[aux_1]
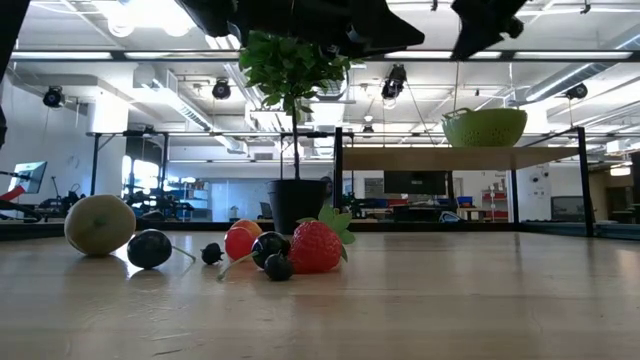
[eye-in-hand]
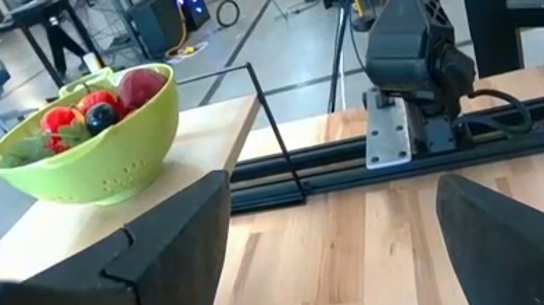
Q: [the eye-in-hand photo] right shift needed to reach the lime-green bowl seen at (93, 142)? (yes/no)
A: no
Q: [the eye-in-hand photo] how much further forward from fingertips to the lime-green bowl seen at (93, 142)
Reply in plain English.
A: Looks like 6.7 inches.
